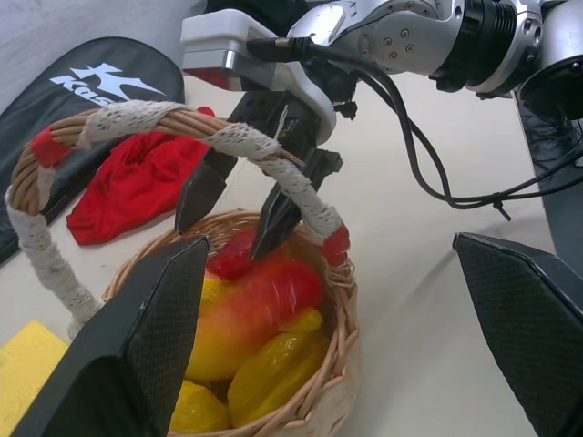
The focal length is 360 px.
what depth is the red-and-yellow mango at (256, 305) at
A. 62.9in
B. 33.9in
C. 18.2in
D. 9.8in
D. 9.8in
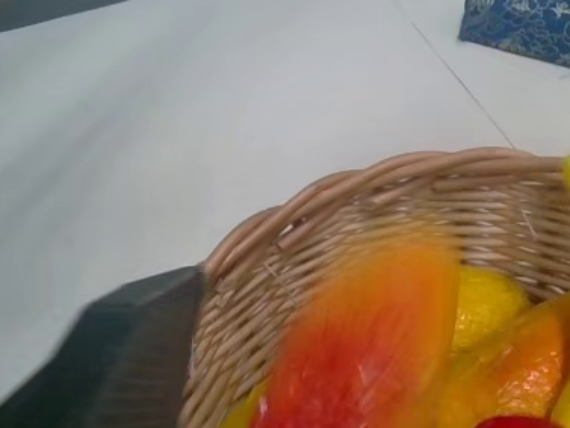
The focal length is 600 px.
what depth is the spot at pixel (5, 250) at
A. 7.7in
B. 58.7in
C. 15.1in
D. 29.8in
C. 15.1in
